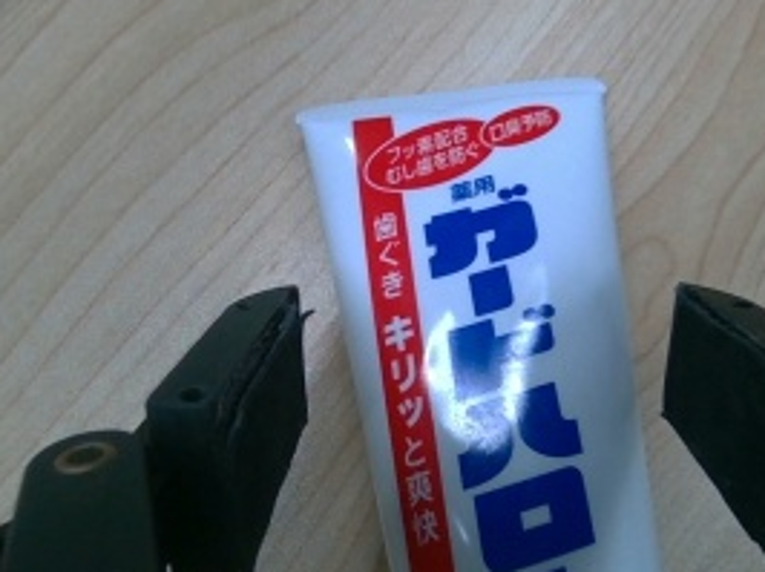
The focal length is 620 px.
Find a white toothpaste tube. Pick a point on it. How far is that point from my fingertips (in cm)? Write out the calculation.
Where the fingertips would meet: pixel (479, 329), depth ≈ 11.2 cm
White toothpaste tube: pixel (461, 173), depth ≈ 11.3 cm
Ahead = object depth − fingertip depth = 11.3 − 11.2 = 0.1 cm
Right of the fingertips ≈ -0.3 cm
Down from the fingertips ≈ -2.8 cm
Straight-line distance = √(ahead² + right² + down²) = √(0.1² + (-0.3)² + (-2.8)²) = 2.8 cm
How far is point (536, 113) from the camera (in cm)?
11.8
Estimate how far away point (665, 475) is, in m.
0.12
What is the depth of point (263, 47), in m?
0.13
